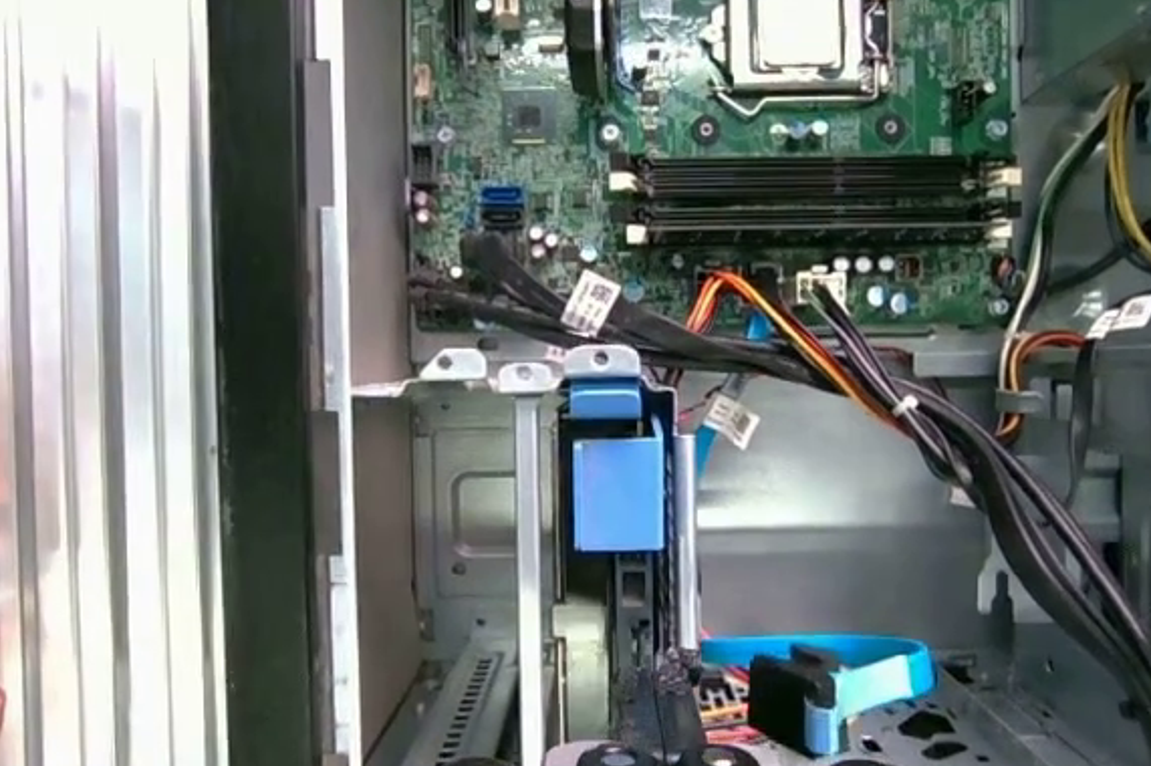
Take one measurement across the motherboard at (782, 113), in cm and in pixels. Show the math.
Physical size ≈ 24.3 cm
Edges: (414, 113), (1010, 113)
Size in pixels = 1010 - 414 = 596 px
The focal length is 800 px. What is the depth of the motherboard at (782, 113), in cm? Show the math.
Depth = focal length · physical size / size in pixels = 800 · 24.3 / 596 = 32.6 cm
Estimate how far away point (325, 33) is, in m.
0.172
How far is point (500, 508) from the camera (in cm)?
34.2
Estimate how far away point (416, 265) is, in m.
0.320
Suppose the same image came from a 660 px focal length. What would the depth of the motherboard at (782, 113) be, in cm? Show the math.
Depth = focal length · physical size / size in pixels = 660 · 24.3 / 596 = 26.9 cm
